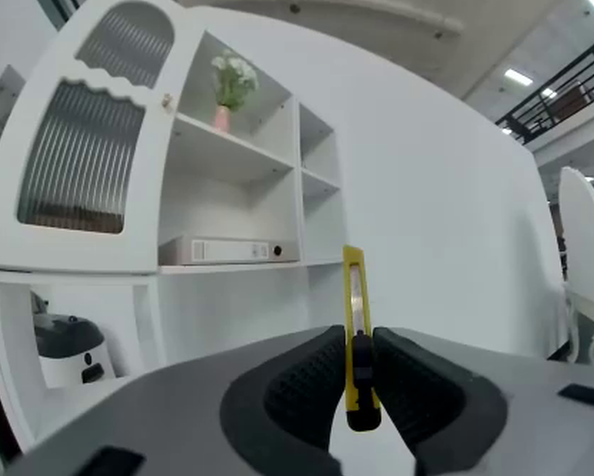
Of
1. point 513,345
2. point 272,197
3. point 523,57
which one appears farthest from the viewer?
point 523,57

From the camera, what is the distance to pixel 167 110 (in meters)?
0.39

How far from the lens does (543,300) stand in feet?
3.25

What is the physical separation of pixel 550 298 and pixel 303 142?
7.536ft

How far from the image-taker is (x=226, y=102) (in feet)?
1.89

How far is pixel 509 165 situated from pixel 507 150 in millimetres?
174

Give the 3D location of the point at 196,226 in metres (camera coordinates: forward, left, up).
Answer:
(0.678, 0.316, 0.032)

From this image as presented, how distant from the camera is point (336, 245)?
2.978 feet

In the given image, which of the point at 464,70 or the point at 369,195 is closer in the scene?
the point at 369,195

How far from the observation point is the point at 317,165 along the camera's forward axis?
99.7 cm

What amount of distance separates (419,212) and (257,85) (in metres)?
1.02

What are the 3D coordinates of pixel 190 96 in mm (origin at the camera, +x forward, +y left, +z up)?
(602, 359, 432)

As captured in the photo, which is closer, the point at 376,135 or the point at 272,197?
the point at 272,197

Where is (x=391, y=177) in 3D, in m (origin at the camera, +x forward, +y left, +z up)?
(1.121, -0.536, 0.348)

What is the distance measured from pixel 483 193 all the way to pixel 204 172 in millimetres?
1658

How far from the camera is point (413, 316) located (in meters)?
1.00

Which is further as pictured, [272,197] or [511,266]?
[511,266]

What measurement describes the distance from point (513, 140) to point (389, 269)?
74.98 inches

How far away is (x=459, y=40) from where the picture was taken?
108.59 inches

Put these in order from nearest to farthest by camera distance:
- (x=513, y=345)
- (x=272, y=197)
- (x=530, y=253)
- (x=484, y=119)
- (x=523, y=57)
1. (x=272, y=197)
2. (x=513, y=345)
3. (x=530, y=253)
4. (x=484, y=119)
5. (x=523, y=57)

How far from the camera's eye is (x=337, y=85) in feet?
4.05

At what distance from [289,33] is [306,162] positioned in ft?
4.23

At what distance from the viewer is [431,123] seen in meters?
1.22
